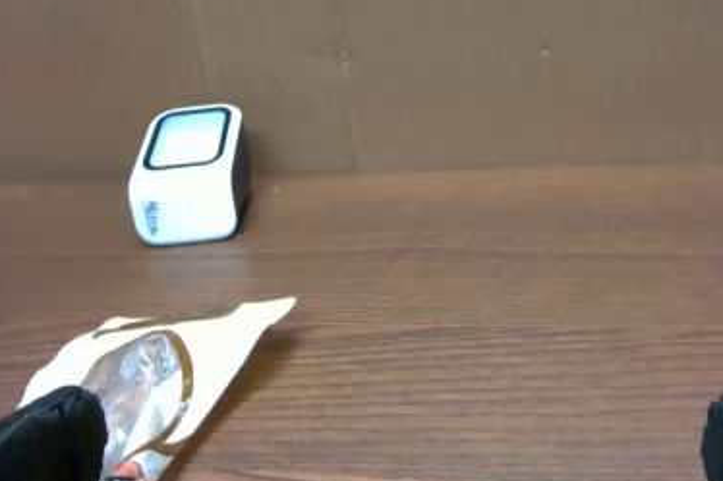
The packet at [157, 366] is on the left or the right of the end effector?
Left
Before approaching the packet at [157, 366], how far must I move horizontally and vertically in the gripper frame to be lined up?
Left 138 mm; down 157 mm
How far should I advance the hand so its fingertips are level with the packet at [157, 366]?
197 mm
